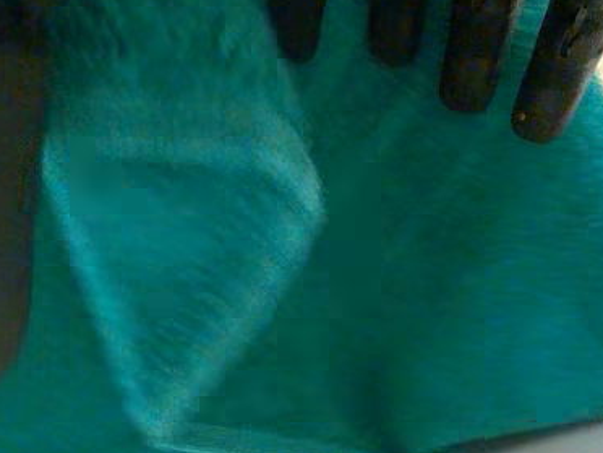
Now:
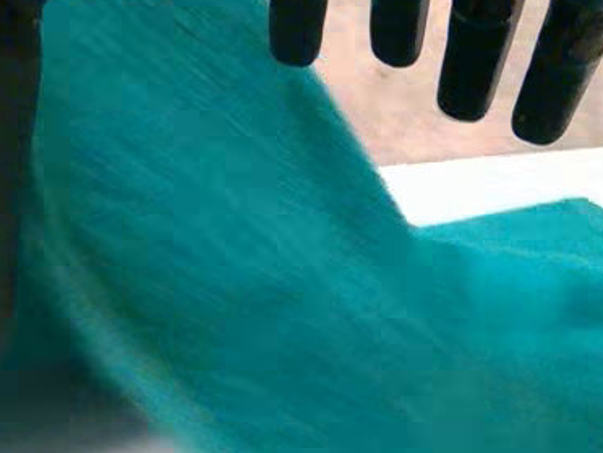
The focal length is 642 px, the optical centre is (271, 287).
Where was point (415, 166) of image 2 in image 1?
out of view
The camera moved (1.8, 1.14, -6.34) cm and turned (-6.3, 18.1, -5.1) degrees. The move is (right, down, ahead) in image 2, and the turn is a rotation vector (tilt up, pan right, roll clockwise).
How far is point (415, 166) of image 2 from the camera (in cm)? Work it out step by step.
Same point in image 1: out of view, so can't triangulate
Depth ≈ 68.3 cm
